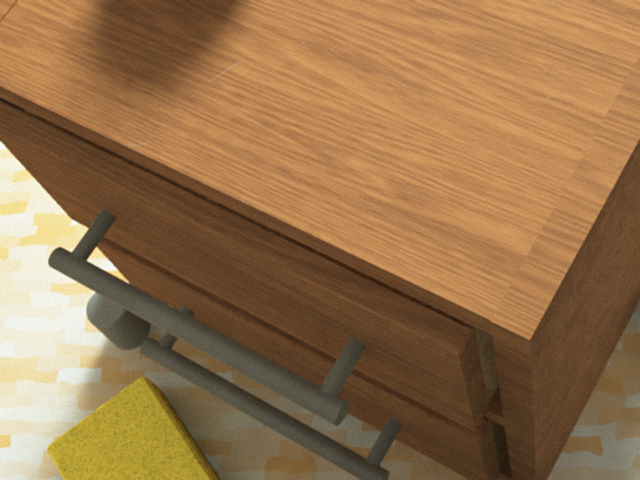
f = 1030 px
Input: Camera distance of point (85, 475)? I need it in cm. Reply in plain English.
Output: I'd say 60.6 cm.
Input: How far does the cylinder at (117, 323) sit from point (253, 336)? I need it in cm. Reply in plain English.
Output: Straight line: 11.5 cm.
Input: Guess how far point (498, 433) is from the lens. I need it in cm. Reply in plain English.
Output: 52.6 cm, roughly.
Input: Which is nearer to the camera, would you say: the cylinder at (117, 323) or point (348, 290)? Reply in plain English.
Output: Point (348, 290) is the nearer one.
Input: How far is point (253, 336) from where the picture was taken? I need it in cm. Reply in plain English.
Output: Estimated at 55.7 cm.
